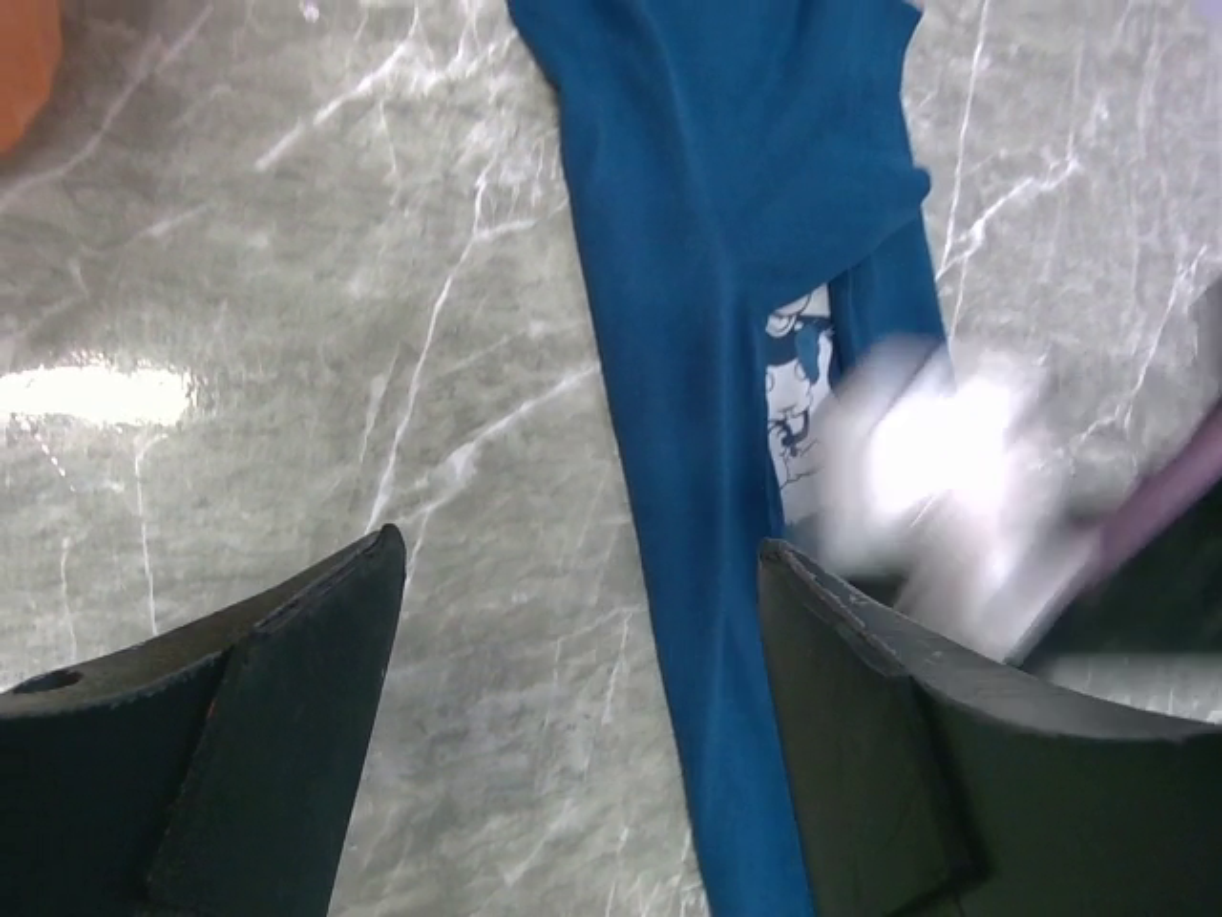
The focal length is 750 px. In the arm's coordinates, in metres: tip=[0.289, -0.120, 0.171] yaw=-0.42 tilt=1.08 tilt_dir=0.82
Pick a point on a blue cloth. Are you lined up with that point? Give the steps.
Blue cloth: at (739, 170)
Spot straight below the gripper: (378, 545)
Gap right in the image ≈ 0.162 m
Gap up in the image ≈ 0.184 m
Image right, in the arm's axes = (cos(yaw), sin(yaw)) = (cos(-0.42), sin(-0.42)) = (0.913, -0.408)
Image up, in the arm's axes = (-sin(yaw), cos(yaw)) = (0.408, 0.913)
Move = gap right · image right + gap up · image up = 0.162 · (0.913, -0.408) + 0.184 · (0.408, 0.913) = (0.223, 0.102) m
Goal = tip + move = (0.289, -0.120) + (0.223, 0.102) = (0.512, -0.018) m
Distance to move = √(0.223² + 0.102²) = 0.245 m
Lined up (within 0.02 m)? 0.245 ≥ 0.02, so no
